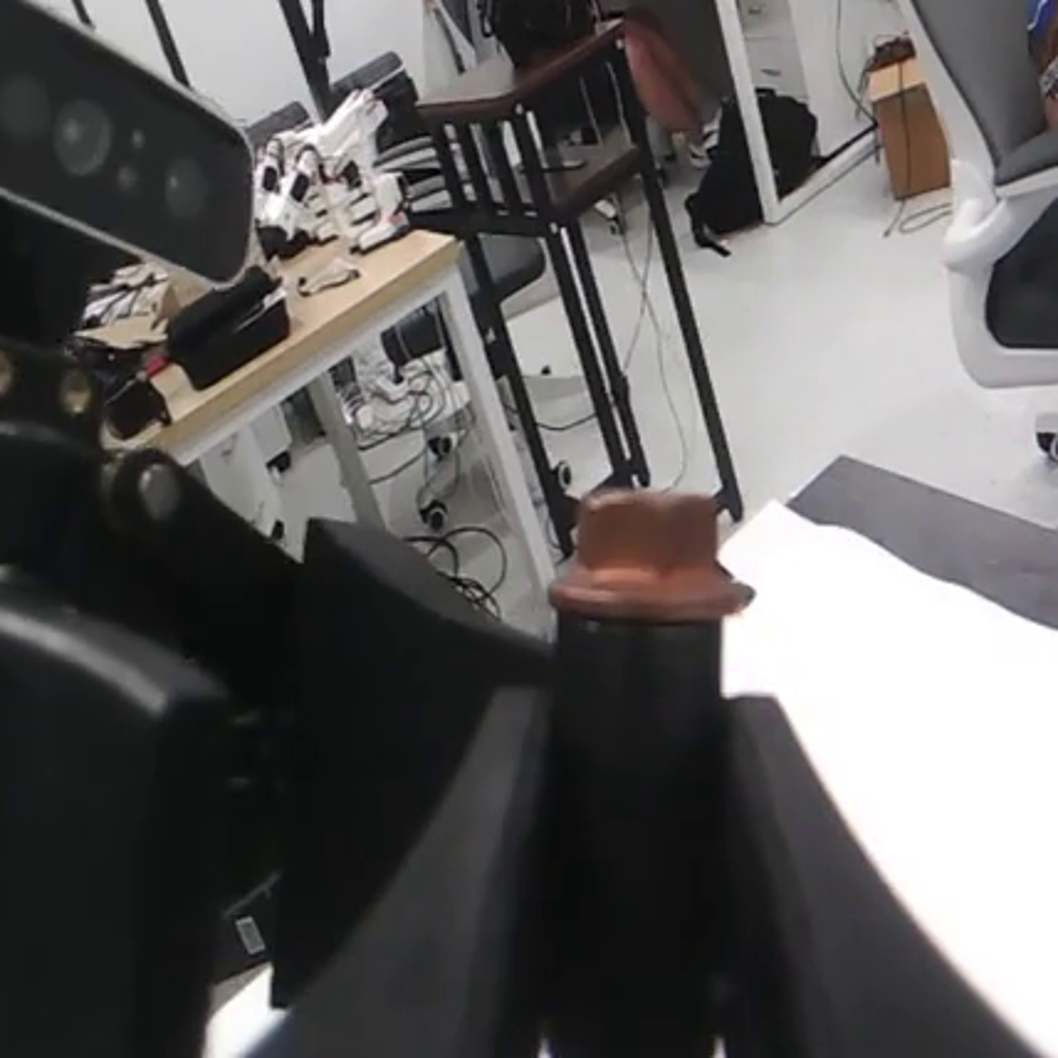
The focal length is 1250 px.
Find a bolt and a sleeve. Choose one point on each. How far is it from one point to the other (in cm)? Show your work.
Bolt: pixel (648, 557), depth ≈ 11.7 cm
Sleeve: pixel (643, 836), depth ≈ 11.4 cm
Gap in the image plane ≈ 2.5 cm
Depth gap = 11.7 − 11.4 = 0.3 cm
Total distance = √(gap in the image plane² + depth gap²) = √(2.5² + 0.3²) = 2.5 cm
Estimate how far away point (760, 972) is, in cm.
9.5
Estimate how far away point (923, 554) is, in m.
0.717
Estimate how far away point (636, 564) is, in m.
0.117
